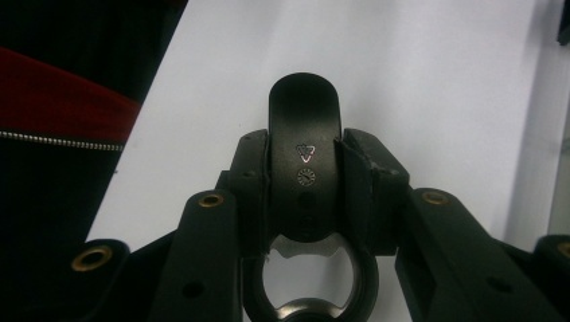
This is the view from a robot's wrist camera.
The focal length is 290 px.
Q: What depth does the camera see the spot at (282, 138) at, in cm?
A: 9.3 cm
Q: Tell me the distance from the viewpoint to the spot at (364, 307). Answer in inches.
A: 3.4 in
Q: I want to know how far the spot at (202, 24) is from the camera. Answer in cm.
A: 18.4 cm
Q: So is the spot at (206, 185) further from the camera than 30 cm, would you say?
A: Nope
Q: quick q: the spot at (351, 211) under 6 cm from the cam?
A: Nope
